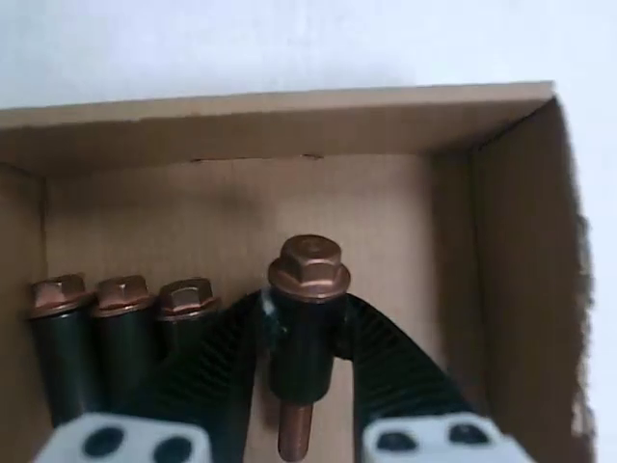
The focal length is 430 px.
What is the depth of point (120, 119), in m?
0.103
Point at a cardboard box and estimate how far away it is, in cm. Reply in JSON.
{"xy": [448, 204], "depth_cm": 15.4}
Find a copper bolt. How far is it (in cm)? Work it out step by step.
Pixel: (294, 419)
Edges: (278, 430), (310, 434)
Span in pixels = sqrt((310 - 278)**2 + (434 - 430)**2) = 32 px
True span ~ 1.0 cm
Distance = focal length * true span / span in pixels = 430 * 1.0 / 32 = 13.4 cm
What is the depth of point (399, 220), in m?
0.153
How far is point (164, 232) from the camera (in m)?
0.151
